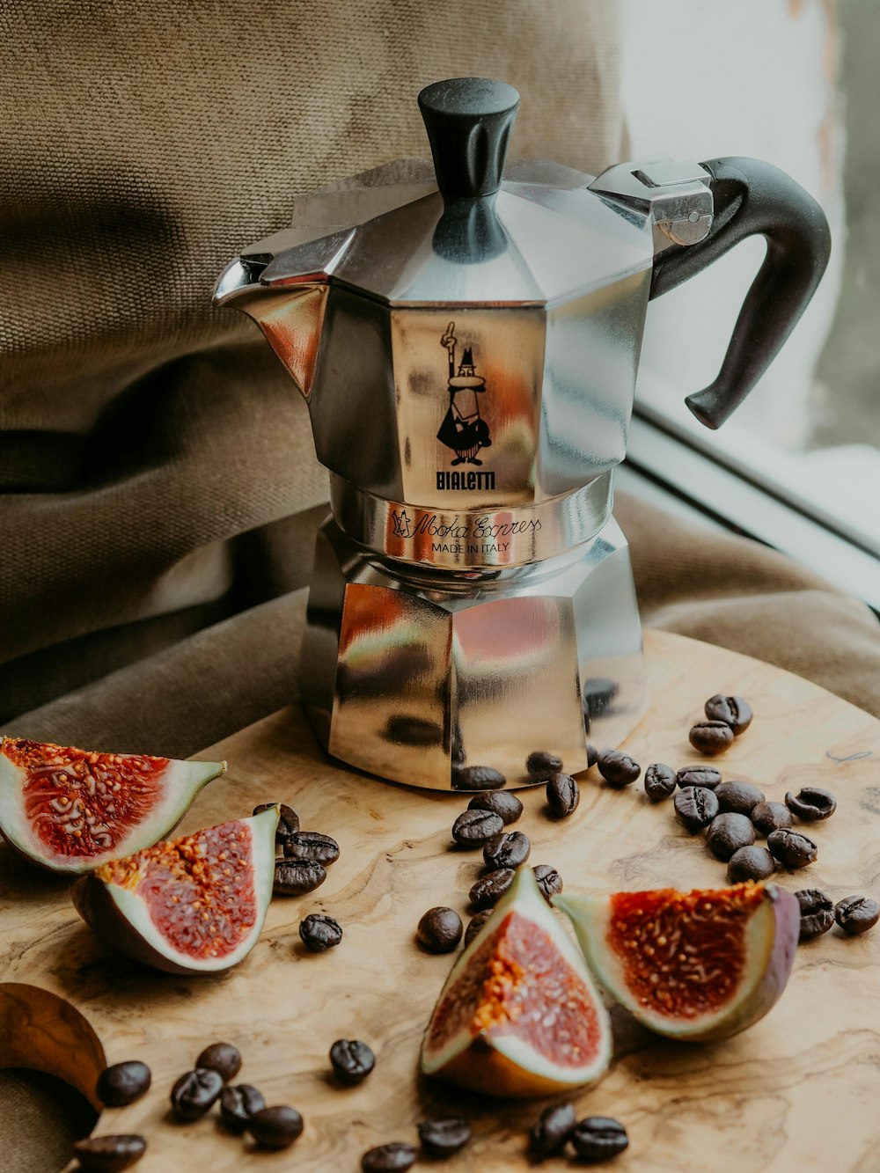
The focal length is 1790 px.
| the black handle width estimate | 38 mm |
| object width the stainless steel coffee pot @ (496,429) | 156 mm |
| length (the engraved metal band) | 61 mm |
